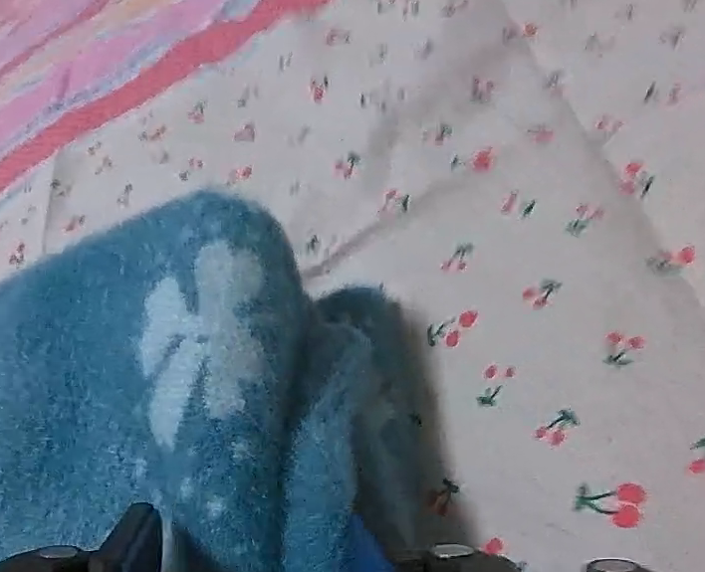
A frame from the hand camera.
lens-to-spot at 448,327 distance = 240 millimeters
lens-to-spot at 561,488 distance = 183 millimeters
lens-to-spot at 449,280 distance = 252 millimeters
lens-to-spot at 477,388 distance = 219 millimeters
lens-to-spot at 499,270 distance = 244 millimeters
